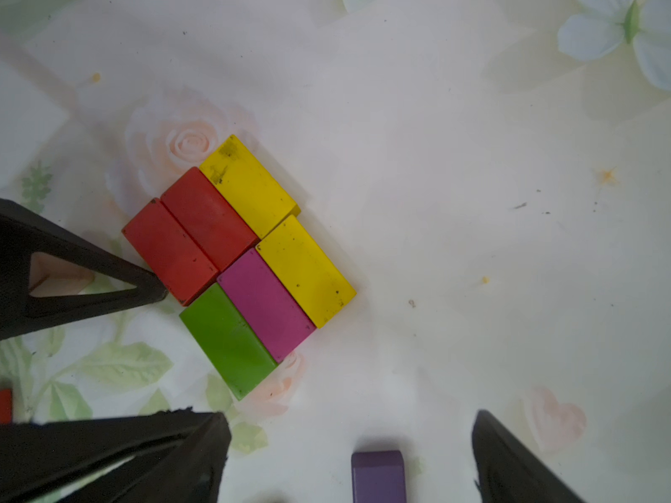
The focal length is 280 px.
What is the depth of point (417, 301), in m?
0.18
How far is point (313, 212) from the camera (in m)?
0.19
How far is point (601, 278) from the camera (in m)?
0.18
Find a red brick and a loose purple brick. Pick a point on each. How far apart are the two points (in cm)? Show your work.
Red brick: at (169, 250), depth ~ 17.3 cm
Loose purple brick: at (378, 474), depth ~ 15.6 cm
Offset in the image plane ~ 17.3 cm
Depth offset = 17.3 - 15.6 = 1.7 cm
Distance = sqrt(offset in the image plane**2 + depth offset**2) = sqrt(17.3**2 + 1.7**2) = 17.4 cm
